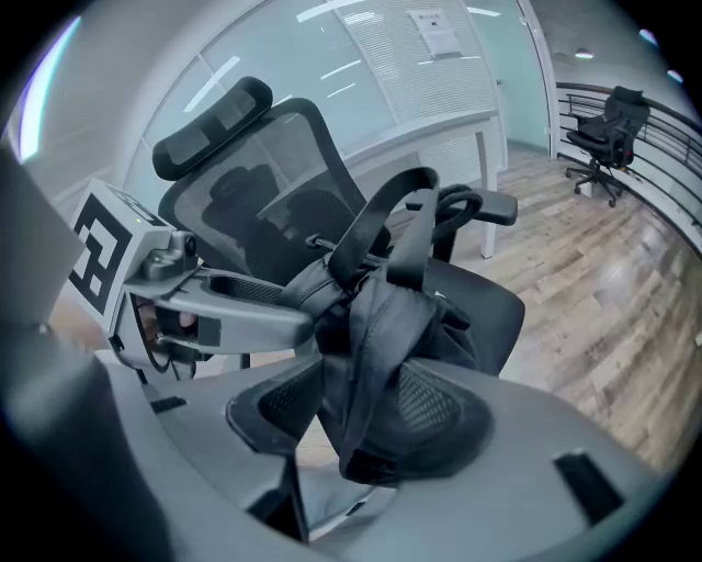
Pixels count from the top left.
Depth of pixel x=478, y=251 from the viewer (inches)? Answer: approximately 34.4 inches
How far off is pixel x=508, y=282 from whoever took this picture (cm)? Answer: approximately 67.5 centimetres
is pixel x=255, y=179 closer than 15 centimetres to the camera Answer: no
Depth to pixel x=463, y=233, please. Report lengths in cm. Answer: approximately 101.7 centimetres
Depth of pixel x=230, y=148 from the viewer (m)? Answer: approximately 0.303 metres
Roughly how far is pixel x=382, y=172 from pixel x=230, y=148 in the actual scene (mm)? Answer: approximately 1272 millimetres
